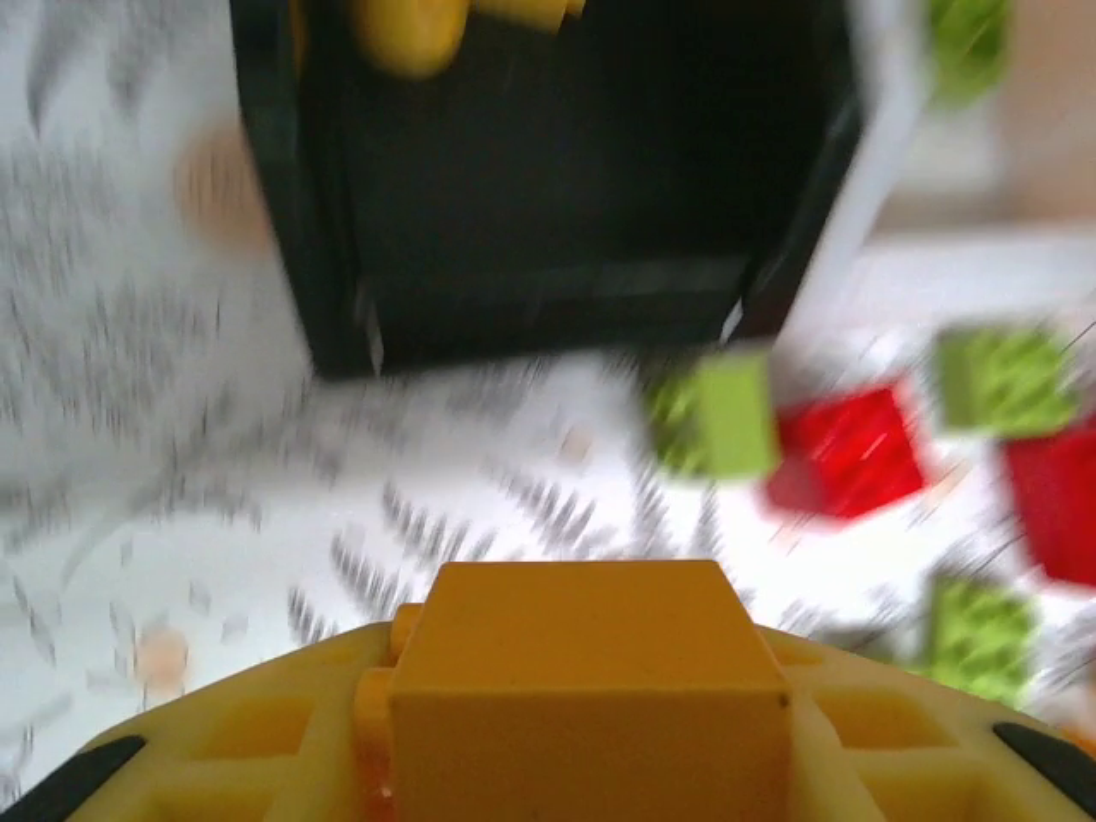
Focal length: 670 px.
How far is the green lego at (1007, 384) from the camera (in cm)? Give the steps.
Physical size ≈ 3.3 cm
Endpoints: (1007, 329), (1007, 435)
Size in the image = 435 - 329 = 106 px
Distance from the camera = focal length × physical size / size in the image = 670 × 3.3 / 106 = 20.9 cm
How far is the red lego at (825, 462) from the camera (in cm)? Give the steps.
Physical size ≈ 3.9 cm
Endpoints: (769, 479), (910, 438)
Size in the image = √((910 - 769)² + (479 - 438)²) = 147 px
Distance from the camera = focal length × physical size / size in the image = 670 × 3.9 / 147 = 17.8 cm
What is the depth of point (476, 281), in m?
0.151
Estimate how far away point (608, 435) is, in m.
0.200
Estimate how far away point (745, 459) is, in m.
0.174
